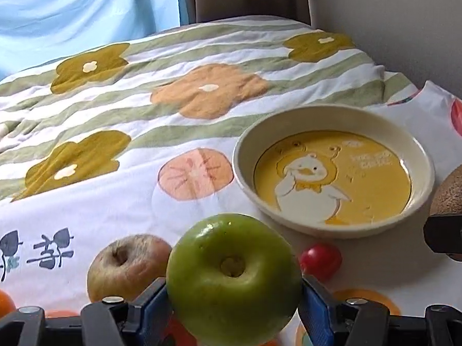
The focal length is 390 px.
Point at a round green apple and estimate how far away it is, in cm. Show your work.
Location: (232, 277)
Endpoints: (185, 233), (281, 329)
Size in pixels = sqrt((281 - 185)^2 + (329 - 233)^2) = 136 px
Actual size ≈ 4.7 cm
Distance = focal length * actual size / size in pixels = 390 * 4.7 / 136 = 13.5 cm
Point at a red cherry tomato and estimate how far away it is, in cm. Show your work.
Location: (321, 260)
Endpoints: (308, 248), (334, 274)
Size in pixels = sqrt((334 - 308)^2 + (274 - 248)^2) = 37 px
Actual size ≈ 3.0 cm
Distance = focal length * actual size / size in pixels = 390 * 3.0 / 37 = 31.6 cm
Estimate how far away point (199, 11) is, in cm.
142.5
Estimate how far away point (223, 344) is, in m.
0.12
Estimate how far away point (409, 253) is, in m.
0.31
